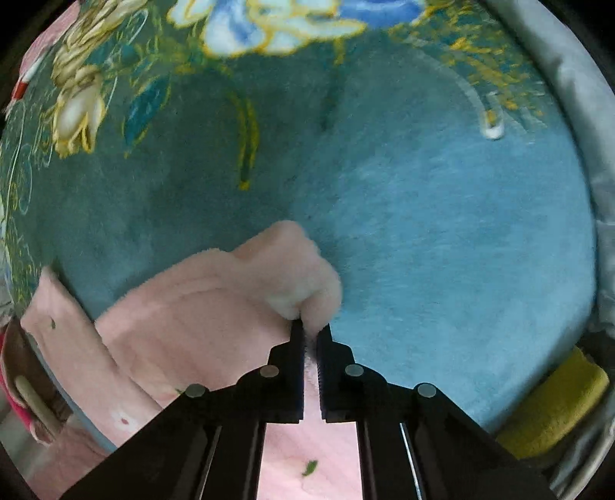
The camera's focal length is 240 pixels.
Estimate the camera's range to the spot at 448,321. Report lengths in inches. 5 inches
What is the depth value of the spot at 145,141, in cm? 11 centimetres
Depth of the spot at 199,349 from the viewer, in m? 0.12 metres
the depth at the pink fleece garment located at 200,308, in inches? 5 inches
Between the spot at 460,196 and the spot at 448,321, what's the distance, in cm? 8 centimetres
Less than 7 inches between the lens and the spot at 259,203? yes
